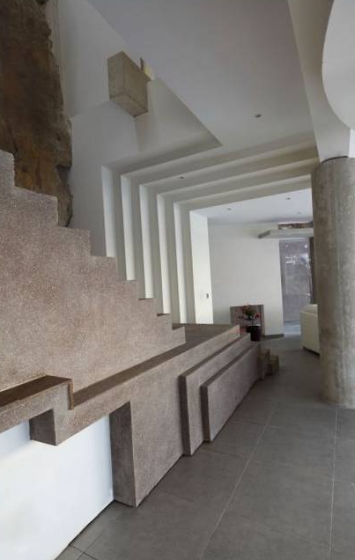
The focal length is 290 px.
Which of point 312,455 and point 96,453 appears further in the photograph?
point 312,455

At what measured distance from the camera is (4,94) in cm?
455

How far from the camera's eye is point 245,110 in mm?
3213

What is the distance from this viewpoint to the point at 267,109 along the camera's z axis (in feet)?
10.6

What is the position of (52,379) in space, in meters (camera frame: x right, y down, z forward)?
(-0.66, 0.53, 1.52)

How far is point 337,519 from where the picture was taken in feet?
6.04

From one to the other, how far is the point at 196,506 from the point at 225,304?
6305 mm

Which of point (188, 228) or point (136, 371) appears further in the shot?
point (188, 228)

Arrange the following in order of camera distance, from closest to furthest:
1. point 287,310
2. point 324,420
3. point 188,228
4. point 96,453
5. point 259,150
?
point 96,453
point 324,420
point 259,150
point 188,228
point 287,310

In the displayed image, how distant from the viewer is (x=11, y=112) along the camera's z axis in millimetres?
4589

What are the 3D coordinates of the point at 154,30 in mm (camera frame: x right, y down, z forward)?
(-172, -1876, 2213)

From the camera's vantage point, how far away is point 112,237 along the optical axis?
5316 mm

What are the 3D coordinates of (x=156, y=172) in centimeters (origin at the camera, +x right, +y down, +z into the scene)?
(-37, -187, 506)

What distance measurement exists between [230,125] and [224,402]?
127 inches

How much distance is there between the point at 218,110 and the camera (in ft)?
10.5

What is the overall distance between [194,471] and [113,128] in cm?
473

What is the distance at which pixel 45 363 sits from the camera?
62.8 inches

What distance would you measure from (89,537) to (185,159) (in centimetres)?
444

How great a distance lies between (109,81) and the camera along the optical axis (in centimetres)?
379

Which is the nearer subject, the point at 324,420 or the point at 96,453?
the point at 96,453

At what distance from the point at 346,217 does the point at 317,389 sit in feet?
7.58

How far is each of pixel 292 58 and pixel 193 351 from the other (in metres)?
2.82

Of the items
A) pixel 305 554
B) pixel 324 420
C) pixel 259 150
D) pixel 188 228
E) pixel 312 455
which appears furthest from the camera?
pixel 188 228
